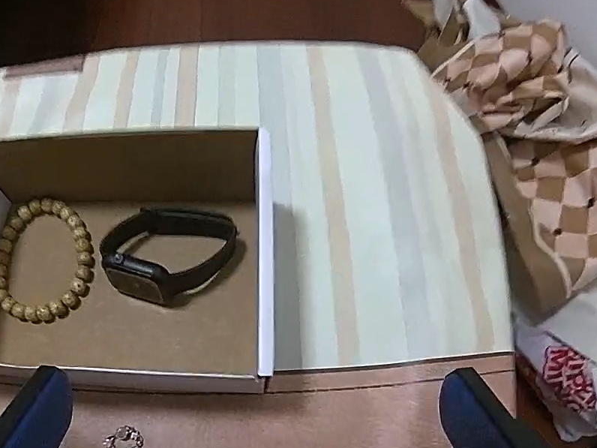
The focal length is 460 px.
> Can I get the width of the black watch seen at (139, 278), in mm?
68 mm.
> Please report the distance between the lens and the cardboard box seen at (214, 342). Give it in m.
0.242 m.
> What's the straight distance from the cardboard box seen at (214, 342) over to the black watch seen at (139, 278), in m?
0.053 m.
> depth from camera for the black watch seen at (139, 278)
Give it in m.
0.226 m.
